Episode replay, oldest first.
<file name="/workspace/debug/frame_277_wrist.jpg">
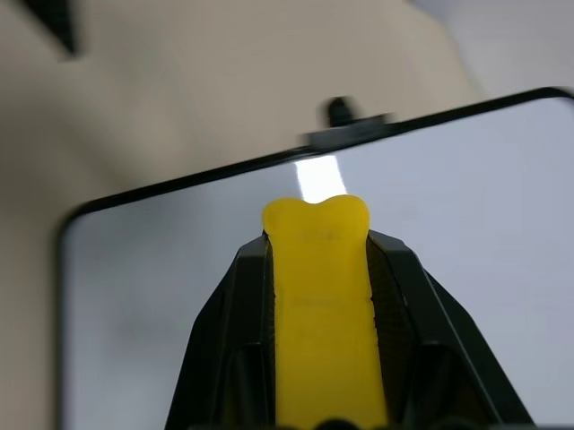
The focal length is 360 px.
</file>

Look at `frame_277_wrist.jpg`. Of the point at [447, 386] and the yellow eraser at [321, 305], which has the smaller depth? point at [447, 386]
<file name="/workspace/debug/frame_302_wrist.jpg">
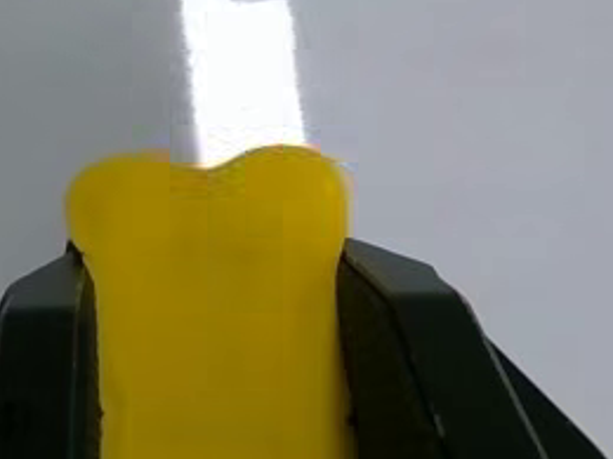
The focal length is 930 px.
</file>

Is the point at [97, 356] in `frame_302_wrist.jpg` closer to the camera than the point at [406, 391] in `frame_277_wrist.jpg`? no
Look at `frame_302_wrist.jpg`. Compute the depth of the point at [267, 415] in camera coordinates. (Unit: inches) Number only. 3.5
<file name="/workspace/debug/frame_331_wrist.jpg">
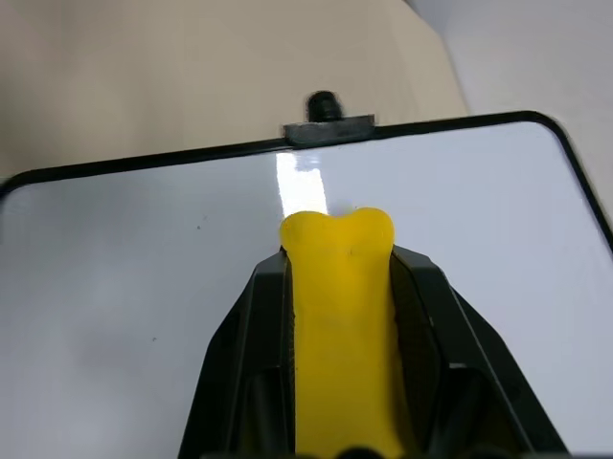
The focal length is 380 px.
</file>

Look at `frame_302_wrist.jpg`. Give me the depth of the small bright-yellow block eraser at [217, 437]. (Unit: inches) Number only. 3.5
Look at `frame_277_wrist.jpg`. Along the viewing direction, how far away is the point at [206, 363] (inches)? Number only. 2.4
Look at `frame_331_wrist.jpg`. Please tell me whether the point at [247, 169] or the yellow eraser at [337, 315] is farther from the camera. point at [247, 169]
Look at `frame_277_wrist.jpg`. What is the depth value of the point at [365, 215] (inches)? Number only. 3.8
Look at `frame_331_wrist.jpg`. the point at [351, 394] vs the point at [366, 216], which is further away point at [366, 216]
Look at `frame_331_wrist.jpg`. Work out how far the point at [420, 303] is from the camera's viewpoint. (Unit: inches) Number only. 2.9
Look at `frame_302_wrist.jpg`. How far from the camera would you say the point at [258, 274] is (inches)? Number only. 3.7
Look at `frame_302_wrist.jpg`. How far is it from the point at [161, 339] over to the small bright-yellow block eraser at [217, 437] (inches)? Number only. 0.4
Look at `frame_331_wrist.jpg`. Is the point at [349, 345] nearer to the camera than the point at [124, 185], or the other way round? point at [349, 345]
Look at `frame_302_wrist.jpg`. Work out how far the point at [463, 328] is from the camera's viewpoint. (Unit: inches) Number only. 3.3
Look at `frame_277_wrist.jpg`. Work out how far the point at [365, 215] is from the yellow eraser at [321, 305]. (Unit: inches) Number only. 1.1
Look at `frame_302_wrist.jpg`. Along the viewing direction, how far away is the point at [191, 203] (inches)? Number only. 3.8
